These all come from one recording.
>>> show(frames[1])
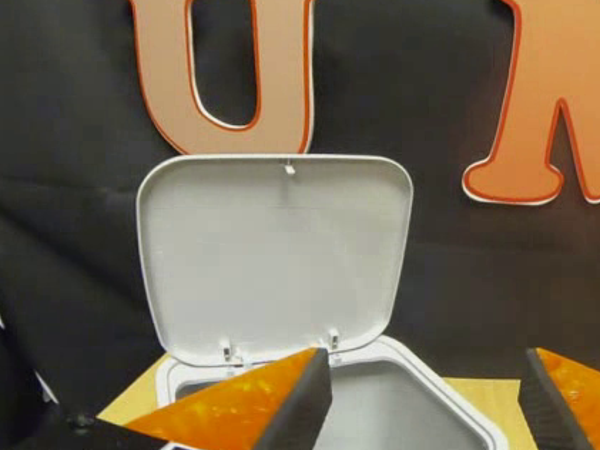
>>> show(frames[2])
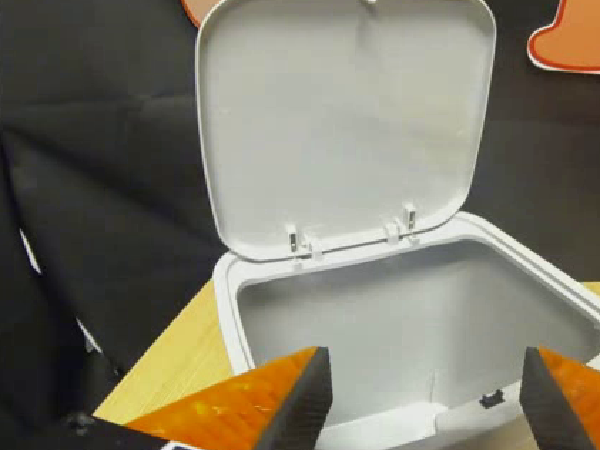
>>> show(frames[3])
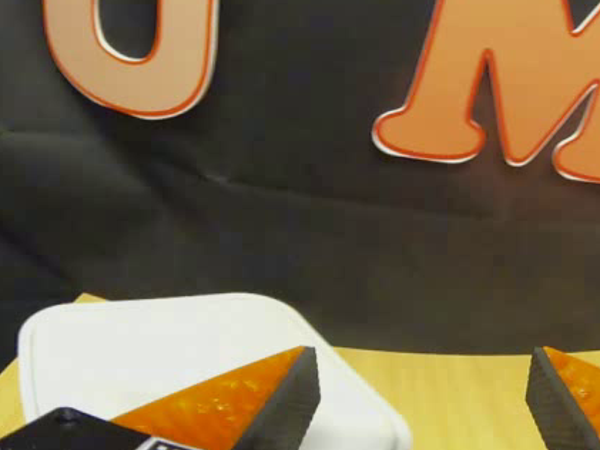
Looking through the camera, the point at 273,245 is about 61 cm away.
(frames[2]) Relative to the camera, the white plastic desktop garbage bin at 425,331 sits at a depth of 48 cm.
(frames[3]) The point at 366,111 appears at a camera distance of 48 cm.
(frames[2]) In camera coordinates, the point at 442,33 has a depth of 29 cm.
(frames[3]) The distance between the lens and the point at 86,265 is 71 cm.
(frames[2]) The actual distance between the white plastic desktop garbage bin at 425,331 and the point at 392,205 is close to 19 cm.
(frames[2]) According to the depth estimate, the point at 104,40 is 58 cm from the camera.
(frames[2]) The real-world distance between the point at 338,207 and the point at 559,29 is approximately 34 cm.
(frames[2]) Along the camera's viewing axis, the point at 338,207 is 37 cm out.
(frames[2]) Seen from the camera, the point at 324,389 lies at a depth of 15 cm.
